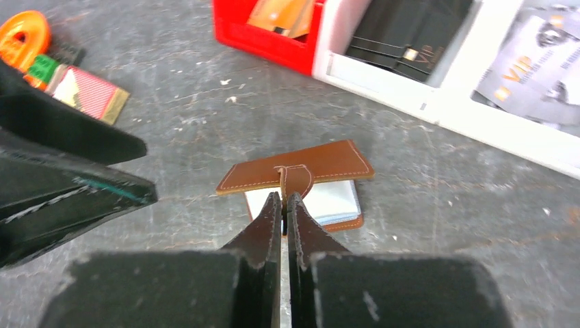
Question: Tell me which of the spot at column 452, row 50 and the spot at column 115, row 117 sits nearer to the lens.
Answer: The spot at column 452, row 50

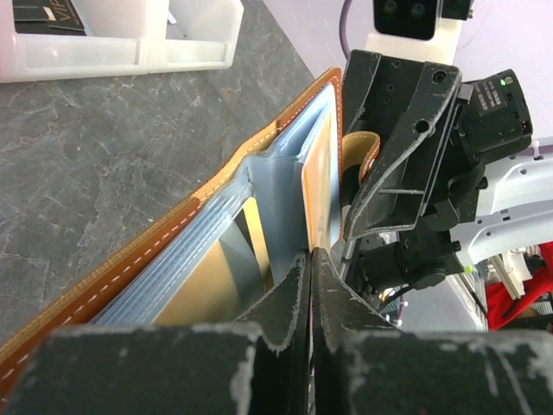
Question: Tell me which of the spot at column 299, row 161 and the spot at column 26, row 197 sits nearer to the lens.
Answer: The spot at column 299, row 161

